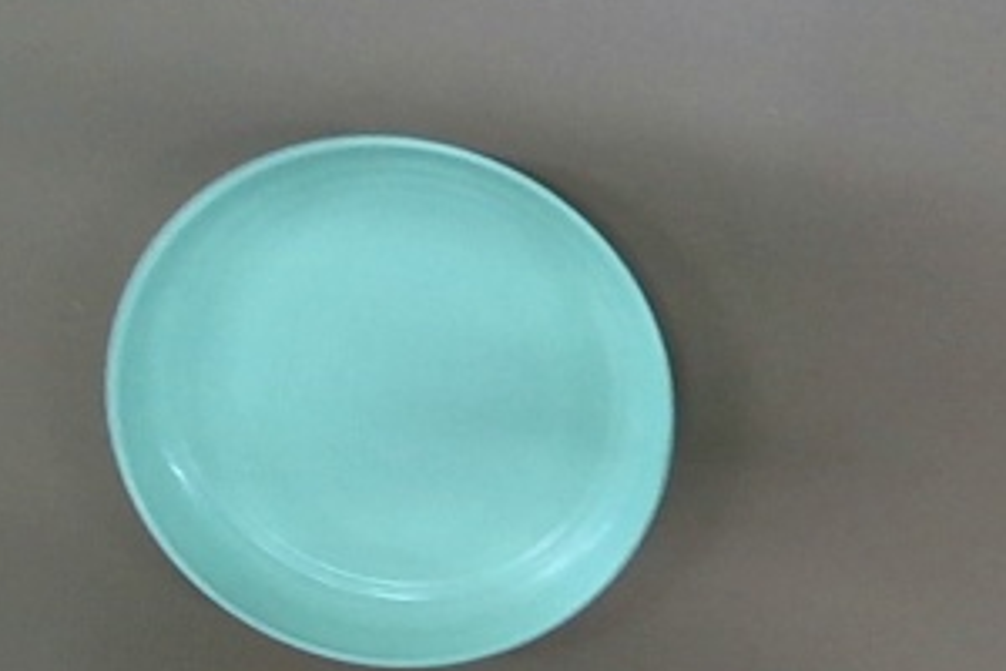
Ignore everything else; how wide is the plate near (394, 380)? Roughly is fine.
That'd be about 20 centimetres.
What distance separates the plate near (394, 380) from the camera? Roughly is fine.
Somewhere near 47 centimetres.
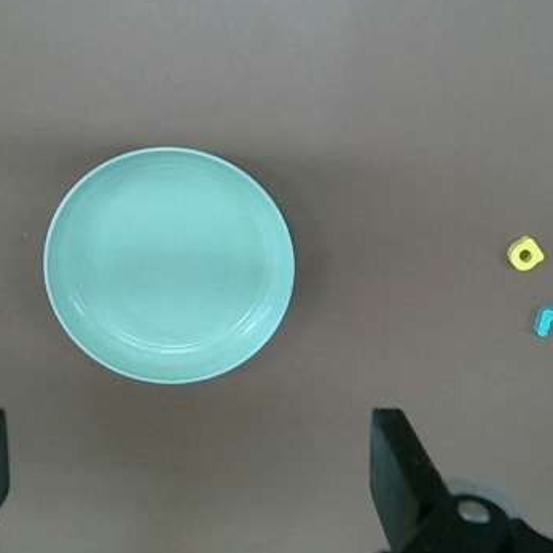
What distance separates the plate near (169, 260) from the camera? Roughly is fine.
Somewhere near 51 centimetres.
